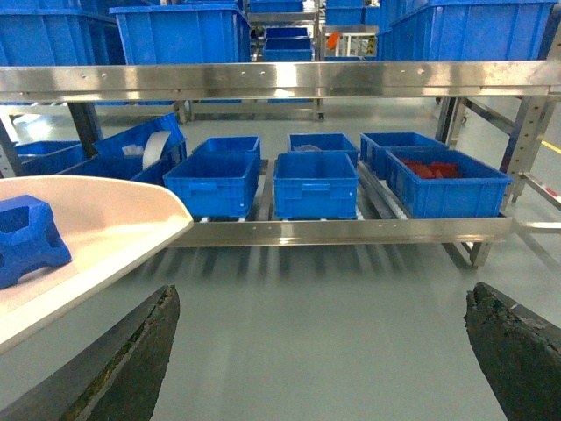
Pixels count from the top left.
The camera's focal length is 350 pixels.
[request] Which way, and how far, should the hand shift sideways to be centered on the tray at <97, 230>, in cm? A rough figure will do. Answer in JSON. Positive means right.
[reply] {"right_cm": -17}
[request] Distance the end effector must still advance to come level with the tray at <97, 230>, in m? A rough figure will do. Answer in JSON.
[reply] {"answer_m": 0.17}
